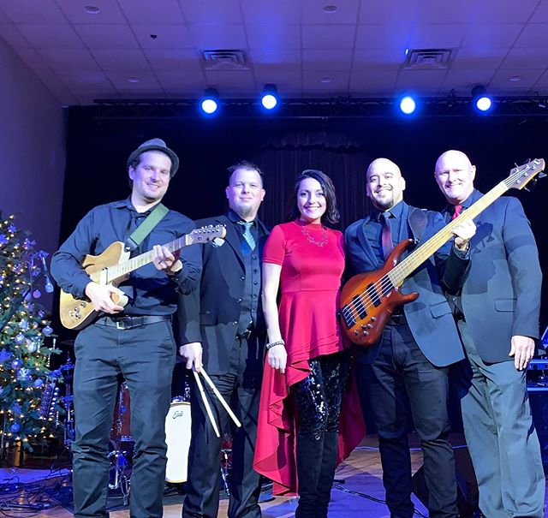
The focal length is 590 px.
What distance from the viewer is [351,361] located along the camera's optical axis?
2.75 m

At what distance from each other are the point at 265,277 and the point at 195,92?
5434 mm

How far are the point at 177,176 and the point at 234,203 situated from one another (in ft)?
17.0

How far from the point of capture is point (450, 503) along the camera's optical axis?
2475 mm

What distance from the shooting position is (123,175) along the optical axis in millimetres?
8008

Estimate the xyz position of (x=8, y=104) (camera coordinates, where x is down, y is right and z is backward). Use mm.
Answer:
(-1667, -2866, -6422)

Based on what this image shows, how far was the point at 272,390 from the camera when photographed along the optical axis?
2.65 m

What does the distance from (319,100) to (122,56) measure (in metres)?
2.50

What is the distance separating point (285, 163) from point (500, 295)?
5675mm

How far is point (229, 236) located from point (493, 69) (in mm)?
5328

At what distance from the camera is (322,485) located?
2588 millimetres

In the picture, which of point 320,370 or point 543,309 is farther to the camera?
point 543,309

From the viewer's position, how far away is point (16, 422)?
4.99m

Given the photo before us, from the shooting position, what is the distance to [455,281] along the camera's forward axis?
2.56 m

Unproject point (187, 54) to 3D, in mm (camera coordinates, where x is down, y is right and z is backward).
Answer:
(-2275, -957, -6602)

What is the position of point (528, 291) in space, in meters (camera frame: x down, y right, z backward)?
(0.14, 1.09, -2.53)

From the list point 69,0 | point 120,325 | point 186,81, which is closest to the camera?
point 120,325

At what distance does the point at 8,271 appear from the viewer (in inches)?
211

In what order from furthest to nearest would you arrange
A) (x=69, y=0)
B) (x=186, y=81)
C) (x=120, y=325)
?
(x=186, y=81) > (x=69, y=0) > (x=120, y=325)

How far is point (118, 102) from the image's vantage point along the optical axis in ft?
25.2

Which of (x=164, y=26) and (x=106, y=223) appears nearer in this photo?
(x=106, y=223)

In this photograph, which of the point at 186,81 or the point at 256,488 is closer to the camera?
the point at 256,488

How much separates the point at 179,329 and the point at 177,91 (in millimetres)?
5449
